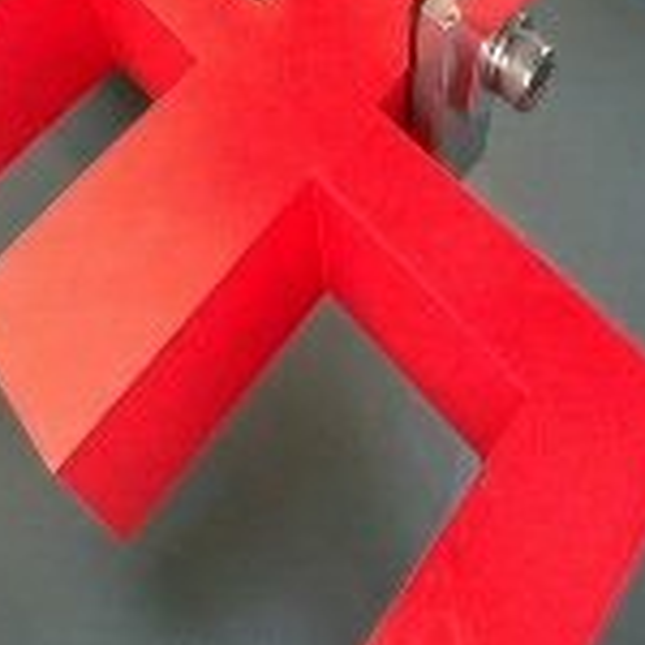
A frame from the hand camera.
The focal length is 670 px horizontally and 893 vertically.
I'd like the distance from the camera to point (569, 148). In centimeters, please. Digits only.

25.9

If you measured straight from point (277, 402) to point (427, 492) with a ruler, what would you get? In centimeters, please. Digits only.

5.2

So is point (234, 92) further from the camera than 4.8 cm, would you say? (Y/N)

Y.

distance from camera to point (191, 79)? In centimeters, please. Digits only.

12.3

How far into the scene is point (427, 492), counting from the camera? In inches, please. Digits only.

8.2

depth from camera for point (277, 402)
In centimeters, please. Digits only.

21.9

